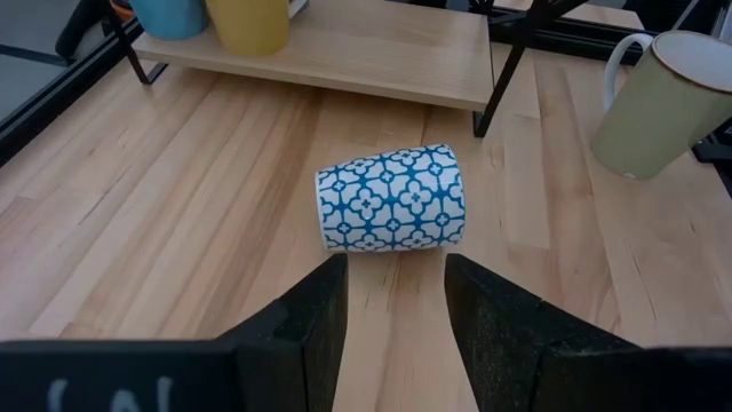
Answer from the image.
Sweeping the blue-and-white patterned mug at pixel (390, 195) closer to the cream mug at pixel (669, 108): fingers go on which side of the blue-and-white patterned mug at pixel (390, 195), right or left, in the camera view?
Left.
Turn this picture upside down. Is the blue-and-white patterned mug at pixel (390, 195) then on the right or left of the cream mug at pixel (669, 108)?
Right.
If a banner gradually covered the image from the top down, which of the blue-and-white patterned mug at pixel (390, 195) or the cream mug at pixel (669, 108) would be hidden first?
The cream mug.
